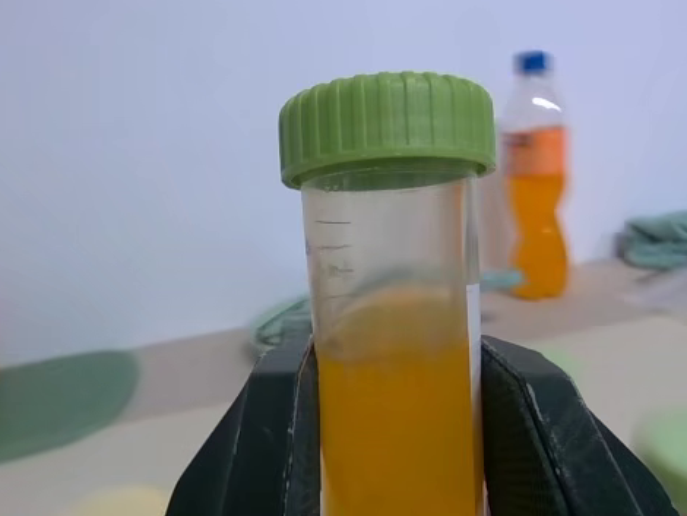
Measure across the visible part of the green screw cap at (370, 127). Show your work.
True size ≈ 3.2 cm
Endpoints: (280, 134), (493, 119)
Size in the image = √((493 − 280)² + (134 − 119)²) = 214 px
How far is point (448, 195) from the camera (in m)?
0.085
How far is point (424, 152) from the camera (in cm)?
7.9
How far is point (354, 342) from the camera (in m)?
0.088
